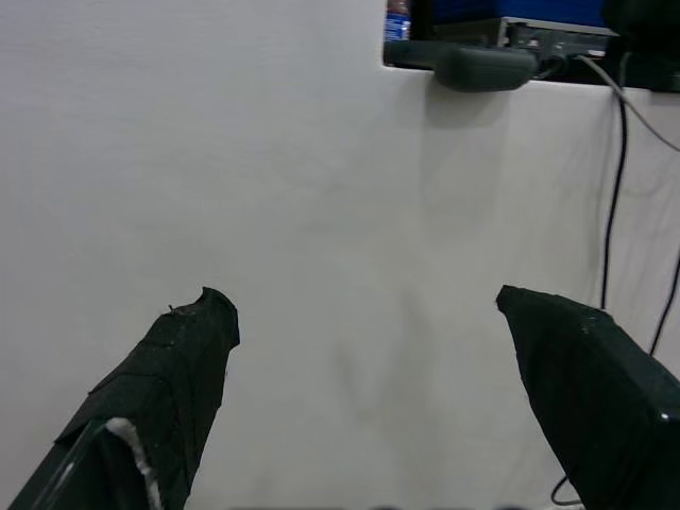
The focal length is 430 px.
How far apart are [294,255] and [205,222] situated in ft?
0.275

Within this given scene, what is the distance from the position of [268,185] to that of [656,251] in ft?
1.647

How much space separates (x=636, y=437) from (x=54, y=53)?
1.121ft

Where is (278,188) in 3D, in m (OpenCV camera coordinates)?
(-0.054, -0.055, 0.360)

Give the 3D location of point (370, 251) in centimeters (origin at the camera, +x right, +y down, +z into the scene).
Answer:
(2.5, -0.3, 41.5)

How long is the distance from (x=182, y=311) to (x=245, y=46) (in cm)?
27.2

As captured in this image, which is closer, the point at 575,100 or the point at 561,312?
the point at 561,312

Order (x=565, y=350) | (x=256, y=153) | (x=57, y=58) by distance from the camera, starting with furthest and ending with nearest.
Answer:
(x=256, y=153)
(x=57, y=58)
(x=565, y=350)

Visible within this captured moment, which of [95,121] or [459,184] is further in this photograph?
[459,184]

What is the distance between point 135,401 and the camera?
6.2cm

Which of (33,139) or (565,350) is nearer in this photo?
(565,350)

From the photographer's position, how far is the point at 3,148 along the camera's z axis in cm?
28.4

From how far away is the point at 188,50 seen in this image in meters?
0.293

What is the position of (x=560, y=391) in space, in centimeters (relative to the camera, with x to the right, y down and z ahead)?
(4.1, 2.6, 8.1)

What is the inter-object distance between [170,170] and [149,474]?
296 millimetres

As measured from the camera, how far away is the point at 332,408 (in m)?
0.497

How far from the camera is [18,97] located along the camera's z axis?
0.274 meters

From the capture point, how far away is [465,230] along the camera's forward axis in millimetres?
439

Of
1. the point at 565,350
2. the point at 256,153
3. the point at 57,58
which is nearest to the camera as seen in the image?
the point at 565,350

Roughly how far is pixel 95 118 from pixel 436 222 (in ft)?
0.979

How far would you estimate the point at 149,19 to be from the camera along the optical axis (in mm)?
278

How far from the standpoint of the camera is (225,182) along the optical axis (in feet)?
1.124

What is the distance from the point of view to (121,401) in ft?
0.204
